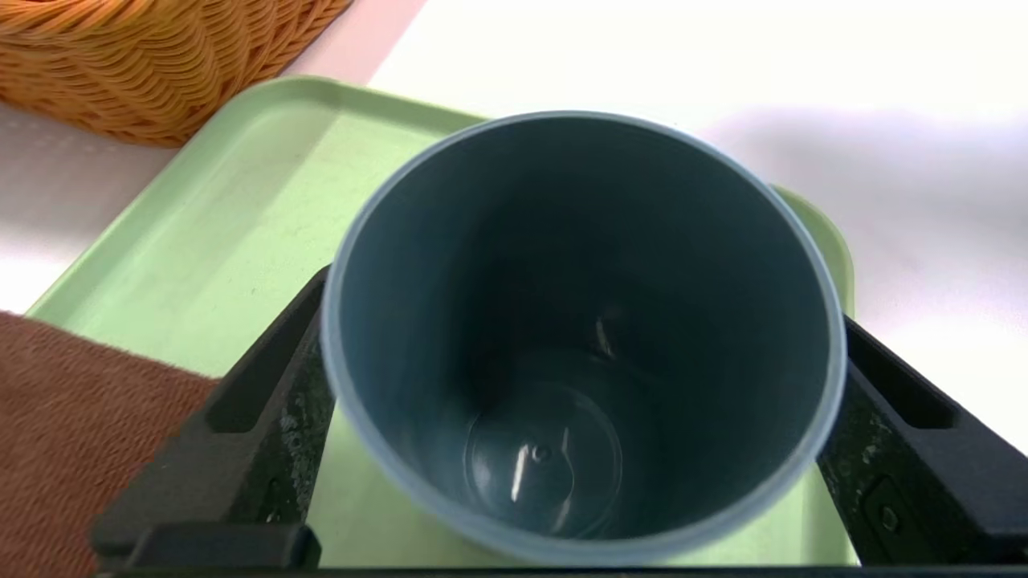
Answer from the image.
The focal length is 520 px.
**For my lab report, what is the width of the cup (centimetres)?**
6.8

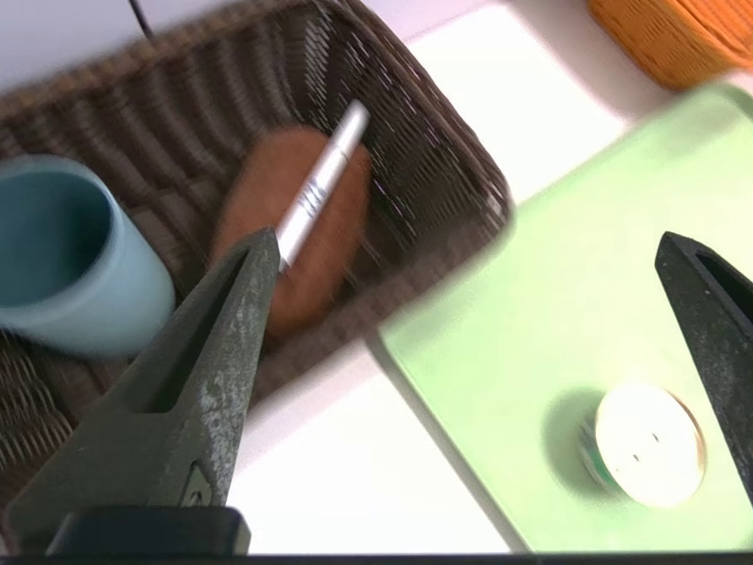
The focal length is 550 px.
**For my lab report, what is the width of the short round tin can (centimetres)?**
7.1

